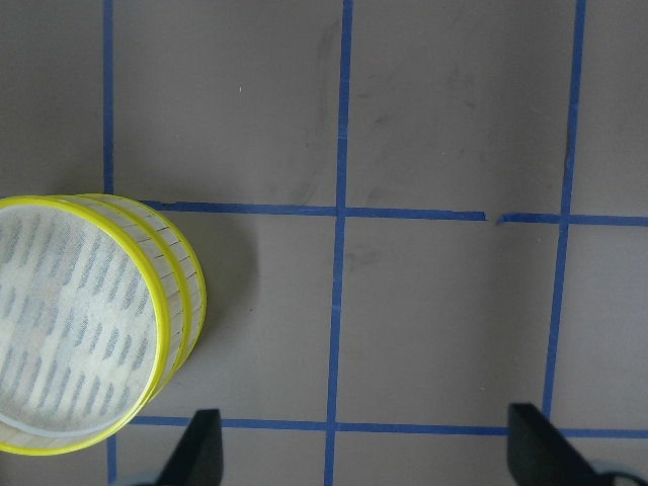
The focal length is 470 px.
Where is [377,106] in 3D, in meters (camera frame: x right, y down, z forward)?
(0.048, -0.137, 0.481)

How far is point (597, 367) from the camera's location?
51.3 centimetres

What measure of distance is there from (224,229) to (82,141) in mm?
172

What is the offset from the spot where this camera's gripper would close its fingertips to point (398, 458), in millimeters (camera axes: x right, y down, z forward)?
(66, 184, 363)

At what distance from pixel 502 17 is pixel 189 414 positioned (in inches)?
21.03

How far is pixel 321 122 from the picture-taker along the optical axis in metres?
0.48

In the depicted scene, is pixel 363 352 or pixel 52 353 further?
pixel 363 352

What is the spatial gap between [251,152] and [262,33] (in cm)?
11.9

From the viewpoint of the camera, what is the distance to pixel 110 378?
42.2 cm

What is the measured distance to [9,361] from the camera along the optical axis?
1.381 feet

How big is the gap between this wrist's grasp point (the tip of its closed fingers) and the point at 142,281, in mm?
309

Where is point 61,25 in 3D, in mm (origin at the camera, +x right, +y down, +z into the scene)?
(-273, -217, 472)

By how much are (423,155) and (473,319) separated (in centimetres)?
18.4

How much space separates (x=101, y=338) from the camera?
418mm

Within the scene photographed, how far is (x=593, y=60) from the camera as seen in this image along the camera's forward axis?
0.48 meters

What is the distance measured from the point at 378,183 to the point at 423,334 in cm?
17.1

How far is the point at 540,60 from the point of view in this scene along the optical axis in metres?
0.48

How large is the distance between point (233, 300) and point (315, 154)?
17.8 cm

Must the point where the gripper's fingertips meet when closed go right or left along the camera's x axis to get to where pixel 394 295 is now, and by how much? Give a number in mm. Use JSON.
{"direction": "right", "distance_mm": 58}

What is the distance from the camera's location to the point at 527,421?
13.2cm

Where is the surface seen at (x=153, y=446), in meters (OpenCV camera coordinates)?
(-0.197, 0.230, 0.521)

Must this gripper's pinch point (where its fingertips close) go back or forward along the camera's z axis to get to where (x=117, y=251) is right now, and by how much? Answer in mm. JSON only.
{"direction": "forward", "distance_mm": 250}

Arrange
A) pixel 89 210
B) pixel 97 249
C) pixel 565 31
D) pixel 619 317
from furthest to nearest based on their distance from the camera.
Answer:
pixel 619 317 > pixel 565 31 > pixel 97 249 > pixel 89 210

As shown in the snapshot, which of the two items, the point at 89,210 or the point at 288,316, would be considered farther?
the point at 288,316

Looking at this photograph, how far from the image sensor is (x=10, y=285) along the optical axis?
16.23 inches

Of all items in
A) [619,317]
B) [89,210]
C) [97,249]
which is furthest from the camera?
[619,317]

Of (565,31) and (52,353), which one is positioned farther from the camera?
(565,31)
